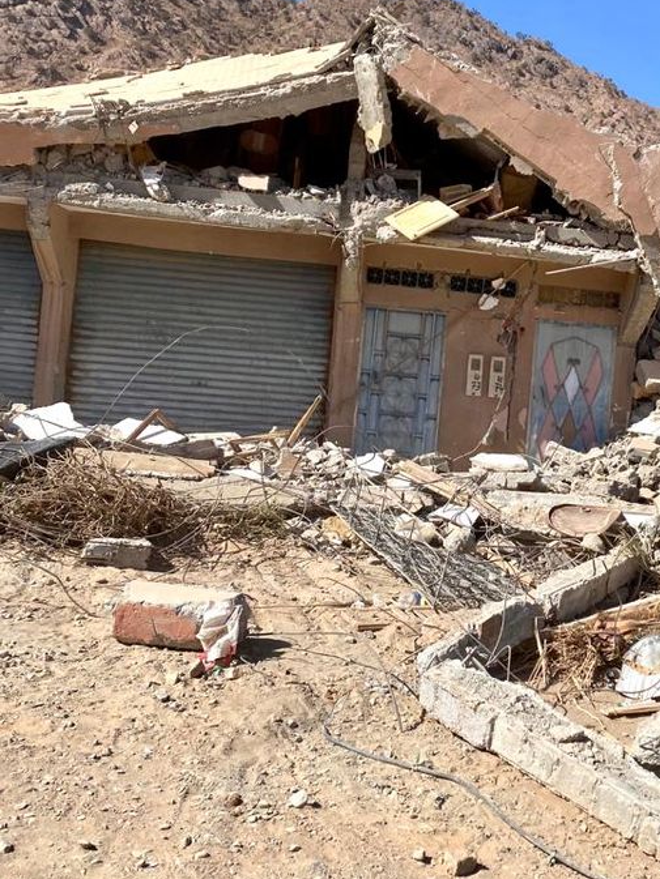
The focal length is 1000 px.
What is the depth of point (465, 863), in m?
4.055
